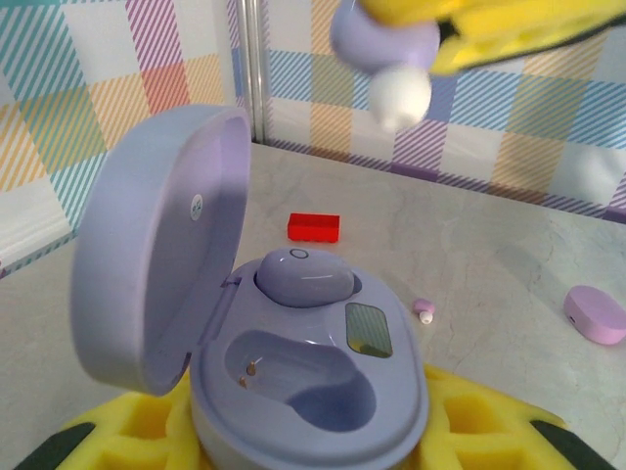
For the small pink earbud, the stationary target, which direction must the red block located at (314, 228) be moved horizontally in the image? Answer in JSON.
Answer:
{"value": "right"}
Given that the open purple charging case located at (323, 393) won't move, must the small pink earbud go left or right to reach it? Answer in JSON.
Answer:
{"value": "left"}
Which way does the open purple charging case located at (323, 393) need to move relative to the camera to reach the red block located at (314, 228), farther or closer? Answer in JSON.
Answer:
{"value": "farther"}
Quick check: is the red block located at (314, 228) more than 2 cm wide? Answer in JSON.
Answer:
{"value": true}
